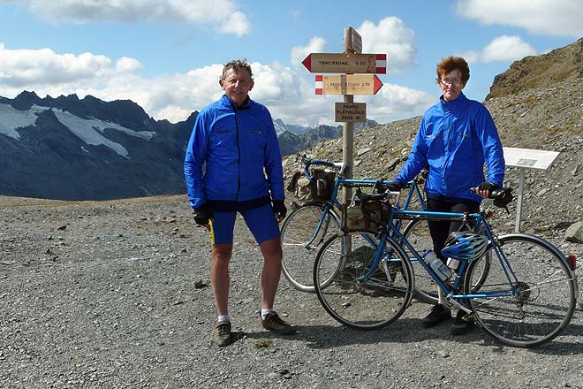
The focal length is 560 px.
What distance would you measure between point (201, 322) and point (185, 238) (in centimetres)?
591

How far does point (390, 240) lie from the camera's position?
5938mm

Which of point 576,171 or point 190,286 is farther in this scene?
point 576,171

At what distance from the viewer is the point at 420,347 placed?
5.67 metres

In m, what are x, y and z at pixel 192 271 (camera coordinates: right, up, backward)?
(-1.62, -1.26, -9.11)

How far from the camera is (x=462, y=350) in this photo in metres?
5.53

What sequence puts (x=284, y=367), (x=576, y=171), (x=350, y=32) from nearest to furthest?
1. (x=284, y=367)
2. (x=350, y=32)
3. (x=576, y=171)

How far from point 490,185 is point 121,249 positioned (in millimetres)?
8197

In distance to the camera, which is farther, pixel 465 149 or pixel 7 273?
pixel 7 273

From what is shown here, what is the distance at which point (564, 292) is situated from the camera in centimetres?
536

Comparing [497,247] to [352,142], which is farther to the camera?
[352,142]

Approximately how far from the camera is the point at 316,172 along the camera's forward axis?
6.91 m

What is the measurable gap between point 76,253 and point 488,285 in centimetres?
825

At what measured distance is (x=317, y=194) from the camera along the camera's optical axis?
6.97 metres

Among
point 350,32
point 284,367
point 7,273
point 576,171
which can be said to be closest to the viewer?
point 284,367

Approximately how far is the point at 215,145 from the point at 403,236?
7.37 ft

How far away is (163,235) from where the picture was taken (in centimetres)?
1290

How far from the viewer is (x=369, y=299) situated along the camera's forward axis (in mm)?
6867

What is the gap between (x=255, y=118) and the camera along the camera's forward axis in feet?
19.5

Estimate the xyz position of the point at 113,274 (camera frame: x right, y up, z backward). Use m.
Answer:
(-2.84, -1.27, -8.91)

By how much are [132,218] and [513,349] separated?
12346mm

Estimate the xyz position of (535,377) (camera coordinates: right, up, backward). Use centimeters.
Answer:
(214, -160, -491)

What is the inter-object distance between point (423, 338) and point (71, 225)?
38.1ft
